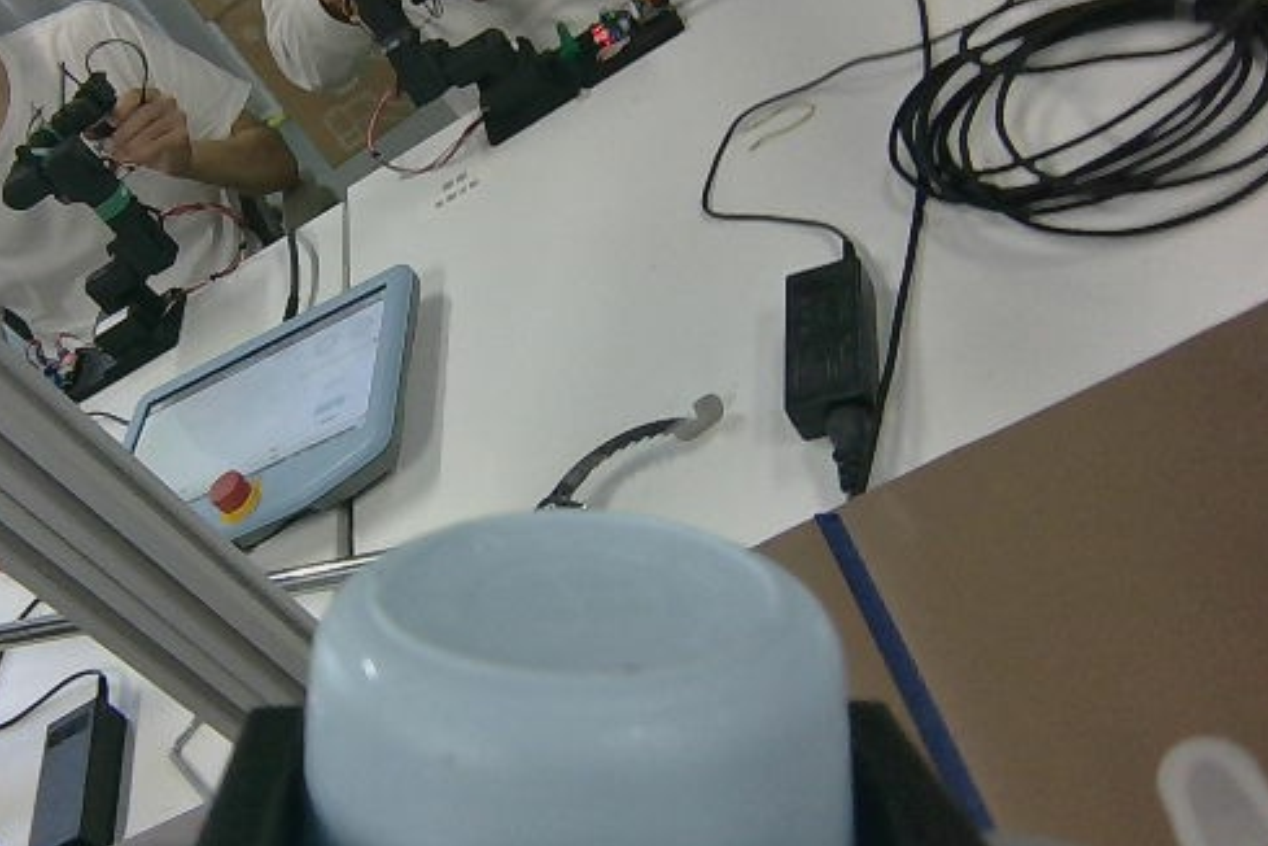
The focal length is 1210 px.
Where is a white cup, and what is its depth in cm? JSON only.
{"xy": [582, 730], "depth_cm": 10.6}
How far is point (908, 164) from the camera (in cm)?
75.9
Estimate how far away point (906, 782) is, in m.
0.13
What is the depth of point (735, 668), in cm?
11.4
